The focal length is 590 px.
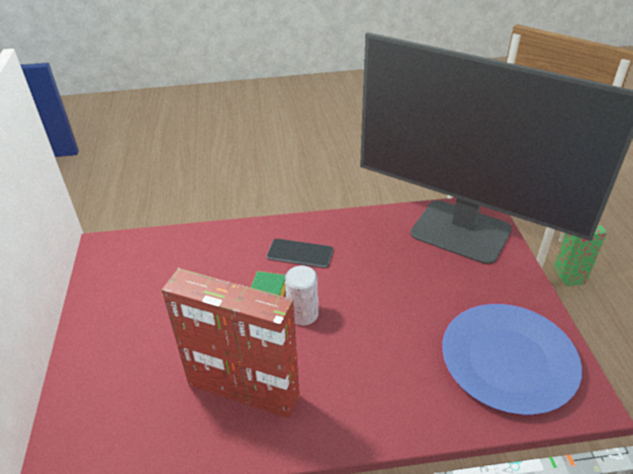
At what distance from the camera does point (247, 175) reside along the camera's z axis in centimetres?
291.1

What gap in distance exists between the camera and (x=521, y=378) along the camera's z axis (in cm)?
114.7

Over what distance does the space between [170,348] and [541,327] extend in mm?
777

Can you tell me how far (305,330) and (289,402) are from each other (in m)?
0.210

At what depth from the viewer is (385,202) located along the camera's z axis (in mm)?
2728

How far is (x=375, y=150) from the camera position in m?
1.464

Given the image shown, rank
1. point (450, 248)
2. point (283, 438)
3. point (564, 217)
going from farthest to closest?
point (450, 248), point (564, 217), point (283, 438)

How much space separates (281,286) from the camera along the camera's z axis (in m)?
1.299

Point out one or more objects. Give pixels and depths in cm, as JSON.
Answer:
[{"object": "monitor", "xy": [491, 142], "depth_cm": 128.2}, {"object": "phone", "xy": [300, 253], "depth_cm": 141.9}, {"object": "plate", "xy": [511, 358], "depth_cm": 118.2}, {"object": "box", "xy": [234, 341], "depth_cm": 99.0}]

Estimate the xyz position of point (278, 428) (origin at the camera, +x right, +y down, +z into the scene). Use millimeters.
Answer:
(-70, 353, 1081)

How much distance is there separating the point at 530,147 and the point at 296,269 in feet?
1.830

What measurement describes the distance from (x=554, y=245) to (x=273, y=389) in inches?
71.87

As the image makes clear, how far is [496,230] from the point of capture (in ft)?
4.809

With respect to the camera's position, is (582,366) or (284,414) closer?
(284,414)

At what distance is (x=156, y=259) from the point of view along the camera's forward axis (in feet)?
4.672

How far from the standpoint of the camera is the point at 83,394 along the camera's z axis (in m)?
1.142

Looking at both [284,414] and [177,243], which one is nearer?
[284,414]

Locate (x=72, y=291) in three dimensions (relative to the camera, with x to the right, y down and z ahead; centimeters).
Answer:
(-56.1, 12.6, 134.8)
